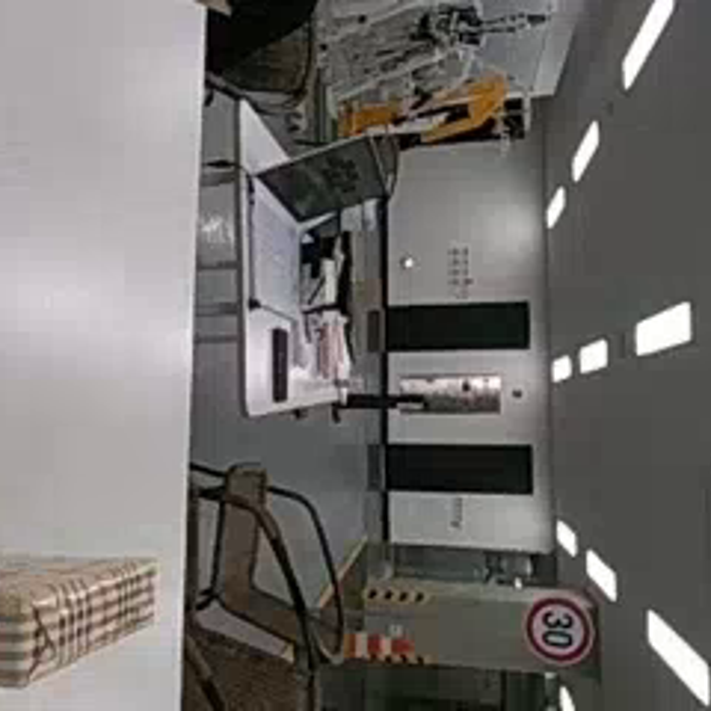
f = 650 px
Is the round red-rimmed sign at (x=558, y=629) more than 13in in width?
Yes.
